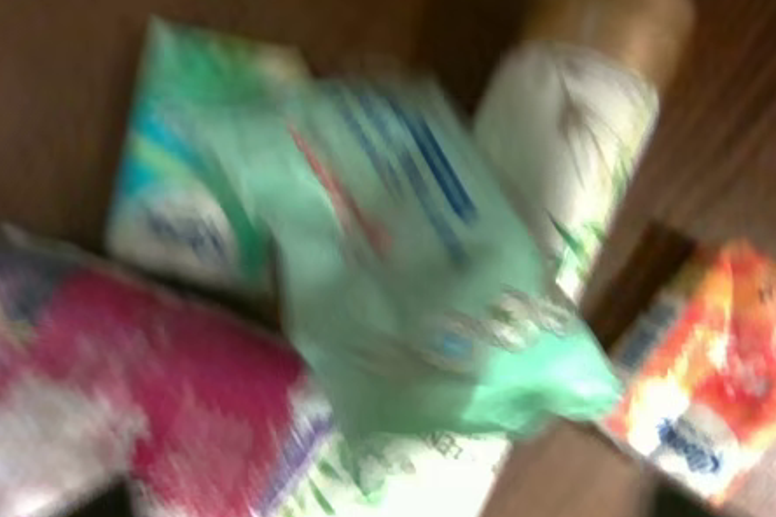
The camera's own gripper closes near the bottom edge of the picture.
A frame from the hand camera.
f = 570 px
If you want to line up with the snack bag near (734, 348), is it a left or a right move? right
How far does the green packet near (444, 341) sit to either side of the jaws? right by 1.4 cm
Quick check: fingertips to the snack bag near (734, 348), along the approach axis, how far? 8.5 cm
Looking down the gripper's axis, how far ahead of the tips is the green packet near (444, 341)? 4.4 cm
